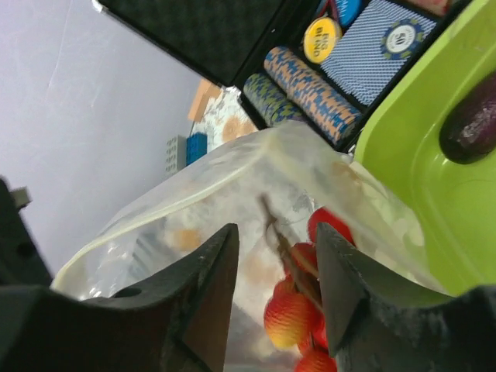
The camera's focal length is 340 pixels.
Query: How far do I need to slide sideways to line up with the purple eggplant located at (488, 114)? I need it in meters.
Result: Around 0.151 m right.
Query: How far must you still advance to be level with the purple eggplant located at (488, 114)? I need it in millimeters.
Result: Approx. 112 mm.
